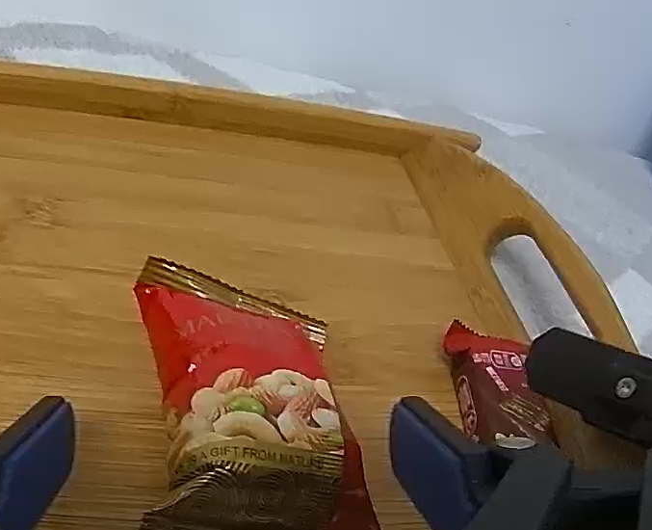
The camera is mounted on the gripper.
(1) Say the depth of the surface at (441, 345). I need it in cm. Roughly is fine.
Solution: Around 26cm
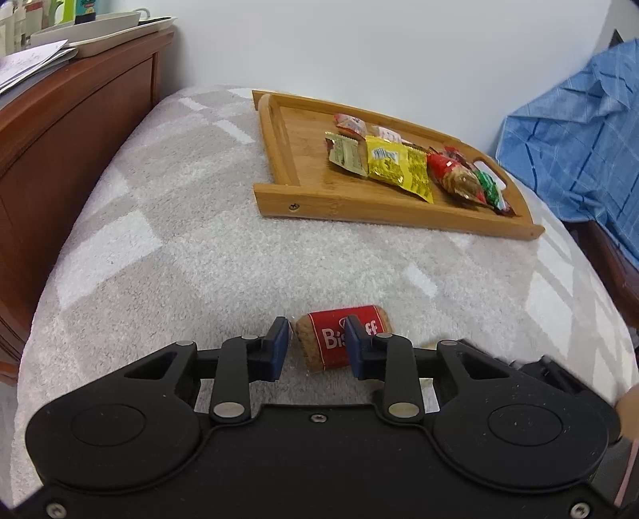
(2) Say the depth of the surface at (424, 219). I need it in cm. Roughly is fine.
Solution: Around 26cm
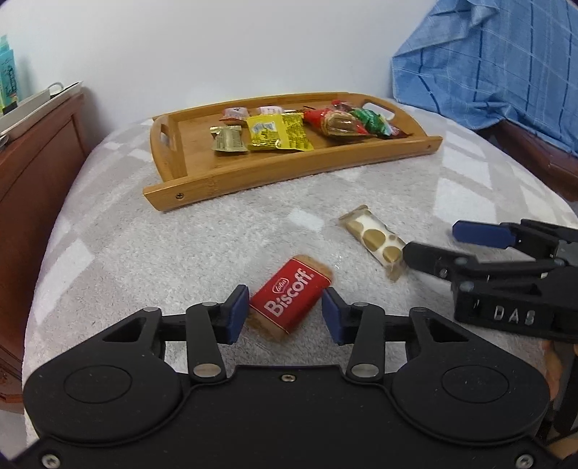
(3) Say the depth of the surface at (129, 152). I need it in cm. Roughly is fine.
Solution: Around 36cm
